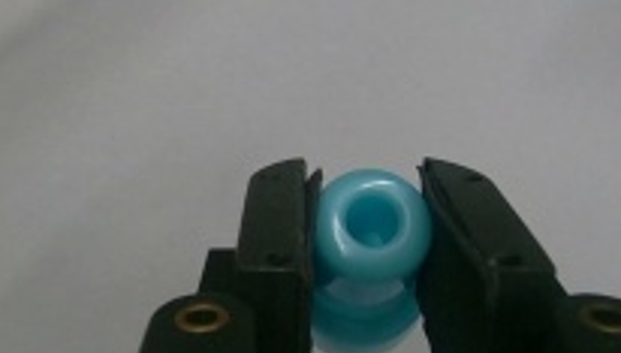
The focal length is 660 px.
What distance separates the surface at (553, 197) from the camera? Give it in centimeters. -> about 19.1 centimeters
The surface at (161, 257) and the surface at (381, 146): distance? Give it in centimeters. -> about 7.0 centimeters
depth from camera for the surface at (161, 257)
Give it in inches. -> about 6.4 inches
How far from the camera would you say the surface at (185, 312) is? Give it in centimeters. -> about 6.8 centimeters
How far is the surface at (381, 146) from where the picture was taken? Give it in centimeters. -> about 19.1 centimeters
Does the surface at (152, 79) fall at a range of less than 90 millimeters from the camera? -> no
